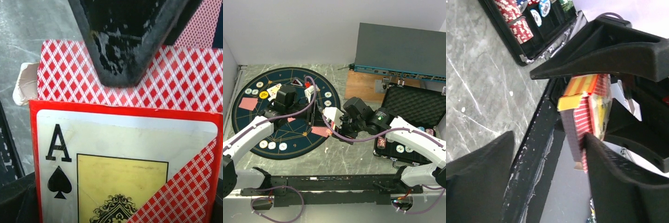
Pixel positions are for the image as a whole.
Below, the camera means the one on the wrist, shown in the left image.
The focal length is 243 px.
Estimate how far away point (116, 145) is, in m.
0.080
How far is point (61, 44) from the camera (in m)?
0.077
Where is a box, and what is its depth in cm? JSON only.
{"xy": [128, 191], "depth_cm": 8.3}
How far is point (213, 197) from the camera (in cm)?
8.0
